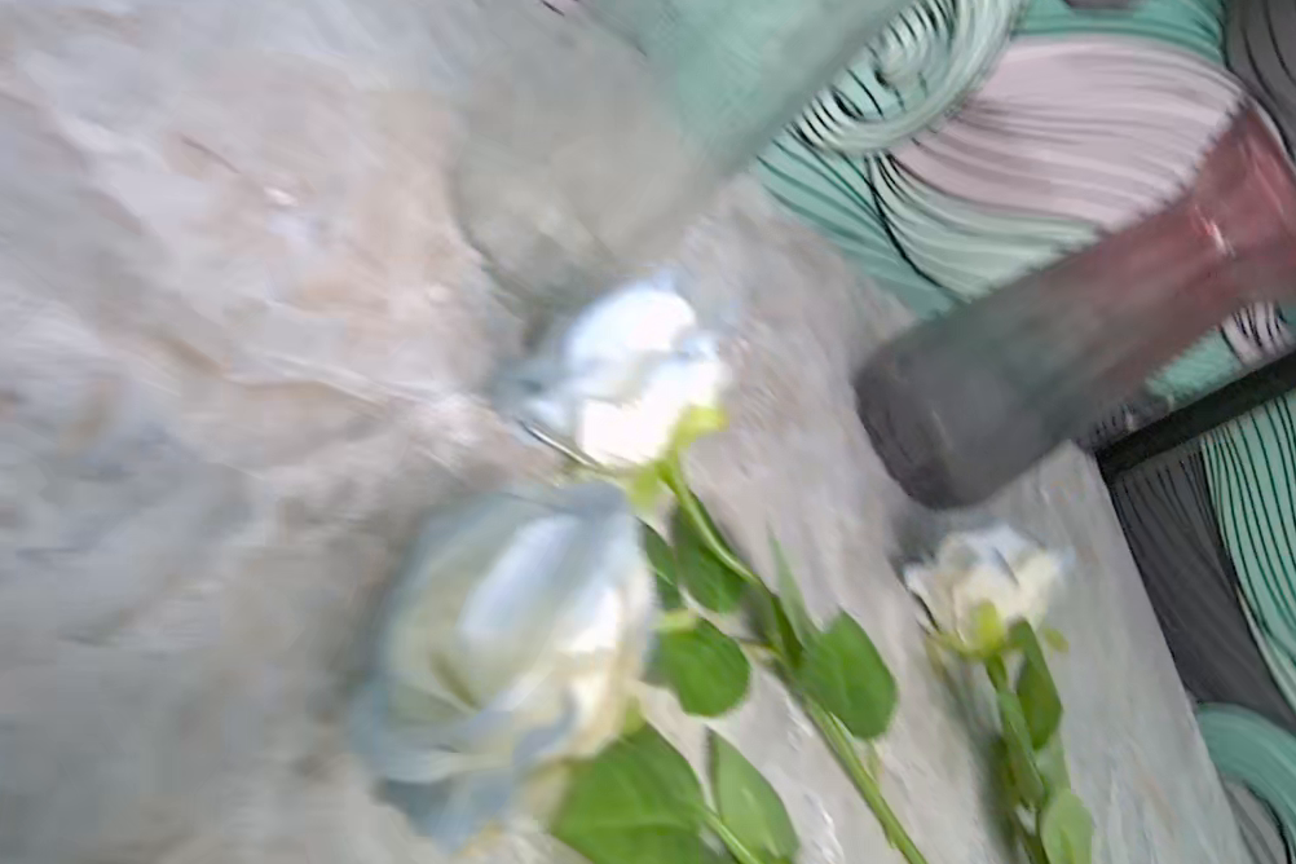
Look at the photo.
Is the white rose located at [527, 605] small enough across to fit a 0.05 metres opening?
no

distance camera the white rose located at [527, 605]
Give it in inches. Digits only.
7.6

